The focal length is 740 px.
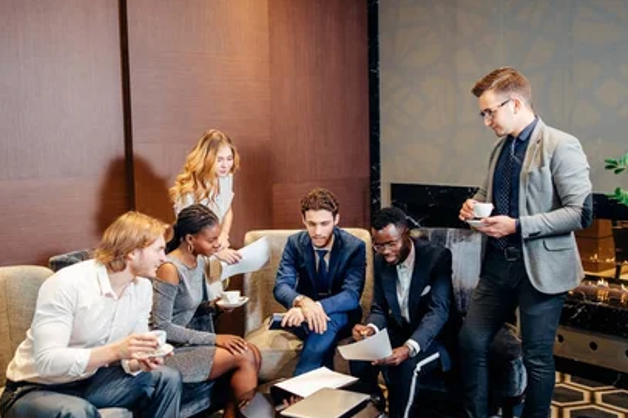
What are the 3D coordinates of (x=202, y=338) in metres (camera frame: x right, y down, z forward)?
(-0.49, 0.57, 3.22)

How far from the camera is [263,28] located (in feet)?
15.2

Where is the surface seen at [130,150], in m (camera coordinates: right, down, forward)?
(-1.03, -0.33, 4.12)

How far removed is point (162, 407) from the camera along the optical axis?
2783mm

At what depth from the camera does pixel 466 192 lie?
16.3 ft

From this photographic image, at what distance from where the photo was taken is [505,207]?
124 inches

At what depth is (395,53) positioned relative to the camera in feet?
17.3

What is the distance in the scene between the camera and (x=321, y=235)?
3.48 metres

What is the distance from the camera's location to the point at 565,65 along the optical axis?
4.41m

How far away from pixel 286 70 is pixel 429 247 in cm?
199

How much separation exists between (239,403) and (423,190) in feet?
8.76

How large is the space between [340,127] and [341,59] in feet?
1.56

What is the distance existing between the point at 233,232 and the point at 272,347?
1.28 m

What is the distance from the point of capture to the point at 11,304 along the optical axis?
303 cm

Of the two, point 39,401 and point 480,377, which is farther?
point 480,377

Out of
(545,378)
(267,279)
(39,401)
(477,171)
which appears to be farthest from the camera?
(477,171)

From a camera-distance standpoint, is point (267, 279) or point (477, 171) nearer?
point (267, 279)

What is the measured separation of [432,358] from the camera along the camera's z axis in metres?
3.21

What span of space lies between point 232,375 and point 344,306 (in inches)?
24.0

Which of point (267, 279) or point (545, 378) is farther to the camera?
point (267, 279)

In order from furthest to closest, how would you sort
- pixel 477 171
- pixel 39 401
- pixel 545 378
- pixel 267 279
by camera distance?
pixel 477 171, pixel 267 279, pixel 545 378, pixel 39 401

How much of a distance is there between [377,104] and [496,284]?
99.8 inches

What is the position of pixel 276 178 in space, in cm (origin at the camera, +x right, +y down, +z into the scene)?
(-24, -20, 484)
